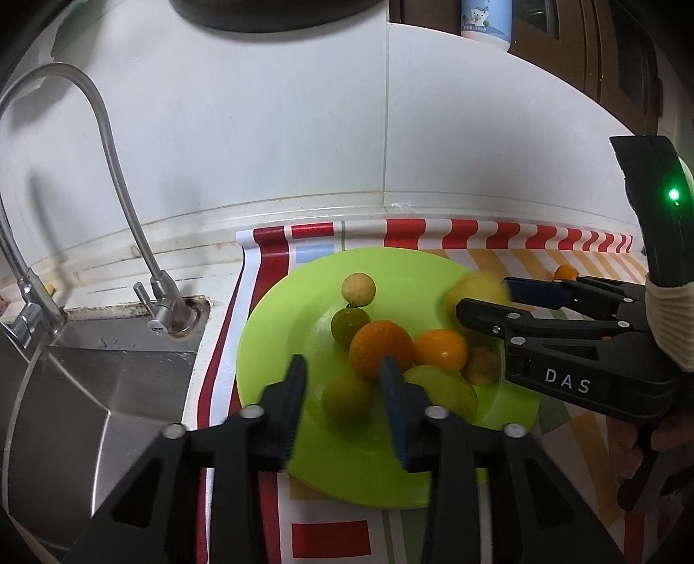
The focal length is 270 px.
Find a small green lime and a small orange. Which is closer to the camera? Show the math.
Small green lime: pixel (348, 320), depth ≈ 18.0 cm
Small orange: pixel (439, 347), depth ≈ 15.6 cm
Depths: 15.6 < 18.0
Closer to the camera: small orange
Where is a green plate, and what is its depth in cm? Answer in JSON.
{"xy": [358, 469], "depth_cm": 12.0}
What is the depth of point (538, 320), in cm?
10.2
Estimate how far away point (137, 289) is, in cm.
16.5
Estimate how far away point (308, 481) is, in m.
0.110
